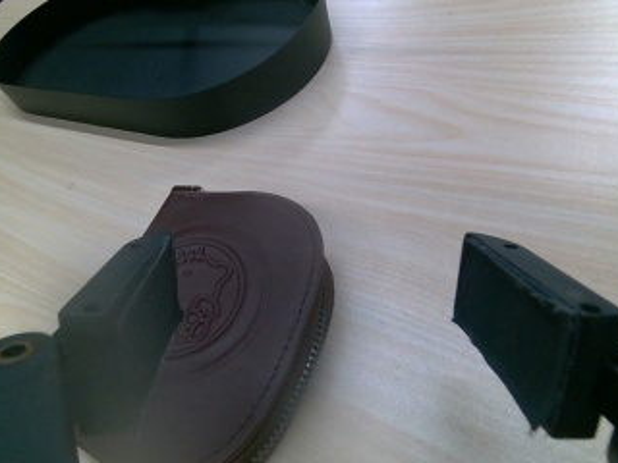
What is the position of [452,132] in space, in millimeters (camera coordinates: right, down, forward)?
(68, -47, 204)

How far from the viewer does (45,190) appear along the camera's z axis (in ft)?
0.822

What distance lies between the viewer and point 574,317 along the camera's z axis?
0.223ft

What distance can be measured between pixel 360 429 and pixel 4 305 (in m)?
0.184

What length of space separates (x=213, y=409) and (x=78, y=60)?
34.1 cm

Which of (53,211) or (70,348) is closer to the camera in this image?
(70,348)

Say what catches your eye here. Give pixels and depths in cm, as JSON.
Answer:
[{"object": "brown leather pouch", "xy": [244, 319], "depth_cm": 13.8}]

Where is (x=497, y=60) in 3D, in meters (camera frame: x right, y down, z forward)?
(0.098, -0.089, 0.225)

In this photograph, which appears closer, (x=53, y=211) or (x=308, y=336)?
(x=308, y=336)

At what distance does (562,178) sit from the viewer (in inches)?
6.96

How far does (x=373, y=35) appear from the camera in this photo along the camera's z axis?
0.864 ft

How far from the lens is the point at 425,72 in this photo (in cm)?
23.2

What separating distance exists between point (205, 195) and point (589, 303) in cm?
14.4

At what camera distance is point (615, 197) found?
0.167 m

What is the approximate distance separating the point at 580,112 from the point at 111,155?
0.825 feet

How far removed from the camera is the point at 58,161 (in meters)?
0.264

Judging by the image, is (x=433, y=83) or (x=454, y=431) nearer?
(x=454, y=431)

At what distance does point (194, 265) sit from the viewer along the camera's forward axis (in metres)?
0.157
